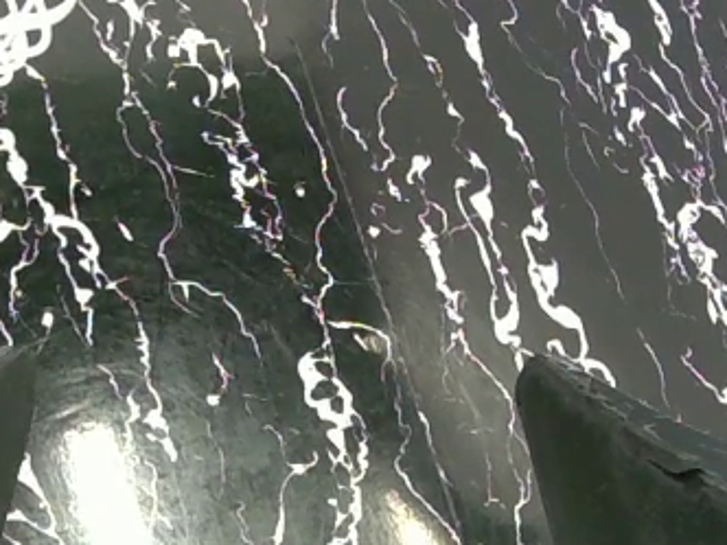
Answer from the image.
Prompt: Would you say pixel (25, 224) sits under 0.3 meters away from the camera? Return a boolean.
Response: False

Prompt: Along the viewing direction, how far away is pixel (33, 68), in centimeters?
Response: 41.9 centimeters.

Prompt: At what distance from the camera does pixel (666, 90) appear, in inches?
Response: 25.0 inches.

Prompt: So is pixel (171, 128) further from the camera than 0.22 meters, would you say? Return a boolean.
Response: True

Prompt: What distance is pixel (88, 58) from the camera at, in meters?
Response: 0.435 meters.

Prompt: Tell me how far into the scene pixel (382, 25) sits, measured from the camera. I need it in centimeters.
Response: 52.9 centimeters.

